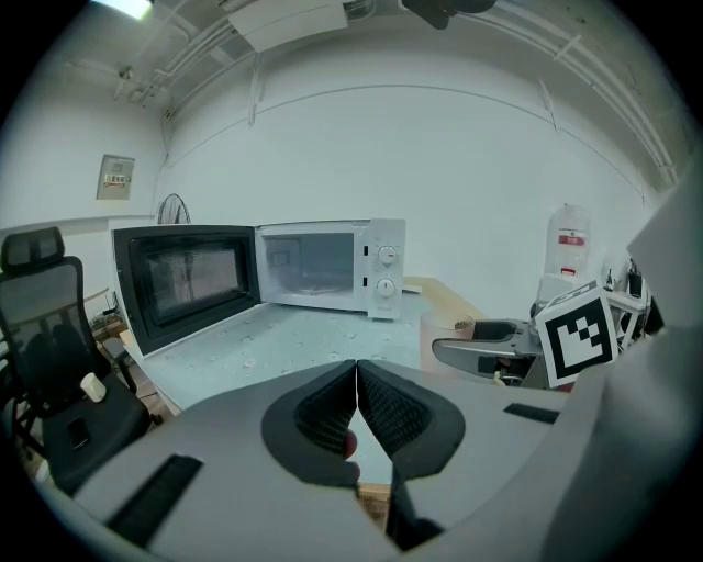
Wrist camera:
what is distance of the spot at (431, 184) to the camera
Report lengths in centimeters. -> Somewhere near 89.0 centimeters.
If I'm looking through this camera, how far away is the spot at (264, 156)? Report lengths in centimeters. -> Depth: 102.1 centimeters.
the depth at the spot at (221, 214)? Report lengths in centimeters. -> It's about 118.6 centimeters away.
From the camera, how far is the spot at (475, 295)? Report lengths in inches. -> It's about 38.2 inches away.
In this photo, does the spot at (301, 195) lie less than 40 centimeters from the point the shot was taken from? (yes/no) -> no
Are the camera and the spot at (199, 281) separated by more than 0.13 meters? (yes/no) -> yes
